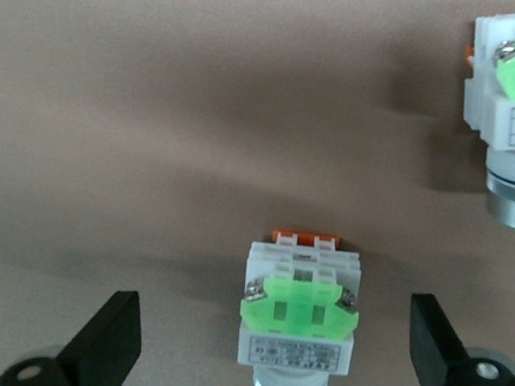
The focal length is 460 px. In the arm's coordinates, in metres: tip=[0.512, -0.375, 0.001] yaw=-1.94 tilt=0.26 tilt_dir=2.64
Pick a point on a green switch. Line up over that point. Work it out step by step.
Green switch: at (297, 311)
Spot straight below the gripper: (276, 303)
Gap right in the picture ~ 0.008 m
Gap up in the picture ~ 0.012 m
Picture right, in the arm's axes = (cos(yaw), sin(yaw)) = (cos(-1.94), sin(-1.94)) = (-0.361, -0.933)
Picture up, in the arm's axes = (-sin(yaw), cos(yaw)) = (0.933, -0.361)
Move = gap right * picture right + gap up * picture up = 0.008 * (-0.361, -0.933) + 0.012 * (0.933, -0.361) = (0.008, -0.012) m
Goal = tip + move = (0.512, -0.375) + (0.008, -0.012) = (0.520, -0.387) m
Distance to move = sqrt(0.008**2 + (-0.012)**2) = 0.014 m
Lined up before the move (within 0.02 m)? 0.014 < 0.02, so yes
